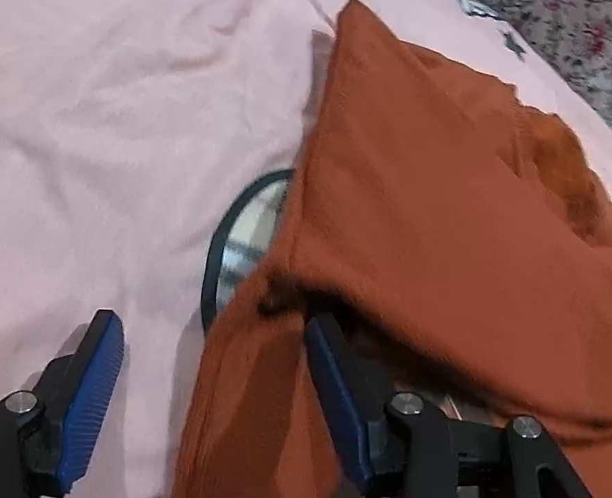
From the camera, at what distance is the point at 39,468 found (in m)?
0.058

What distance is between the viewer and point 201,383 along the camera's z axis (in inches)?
4.66

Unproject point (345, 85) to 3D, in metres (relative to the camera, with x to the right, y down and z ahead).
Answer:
(0.022, -0.080, 0.200)

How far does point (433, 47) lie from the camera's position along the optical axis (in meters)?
0.313

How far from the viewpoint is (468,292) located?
17.3 centimetres

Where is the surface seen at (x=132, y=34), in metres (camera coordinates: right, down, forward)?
(-0.083, -0.107, 0.178)

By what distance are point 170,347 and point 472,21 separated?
0.423 m

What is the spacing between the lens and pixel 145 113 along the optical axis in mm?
161

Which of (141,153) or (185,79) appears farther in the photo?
(185,79)

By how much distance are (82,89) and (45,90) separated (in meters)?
0.016

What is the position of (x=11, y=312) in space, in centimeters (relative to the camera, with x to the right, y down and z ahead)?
(-8.4, 2.1, 10.2)

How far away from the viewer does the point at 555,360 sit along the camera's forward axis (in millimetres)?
195

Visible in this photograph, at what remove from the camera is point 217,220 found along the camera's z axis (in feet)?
0.518

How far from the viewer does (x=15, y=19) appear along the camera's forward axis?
0.146 metres

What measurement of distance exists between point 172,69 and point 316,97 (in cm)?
8.1

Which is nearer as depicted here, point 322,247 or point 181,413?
point 181,413

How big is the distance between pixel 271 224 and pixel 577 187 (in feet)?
0.998

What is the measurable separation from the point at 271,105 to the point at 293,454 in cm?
15.7

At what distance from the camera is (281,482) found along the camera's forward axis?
0.376ft

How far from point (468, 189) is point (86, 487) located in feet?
0.678

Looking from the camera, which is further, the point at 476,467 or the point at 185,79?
the point at 185,79

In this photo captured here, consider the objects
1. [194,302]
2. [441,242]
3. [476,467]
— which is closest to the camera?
[476,467]

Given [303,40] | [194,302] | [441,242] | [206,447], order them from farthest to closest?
[303,40], [441,242], [194,302], [206,447]
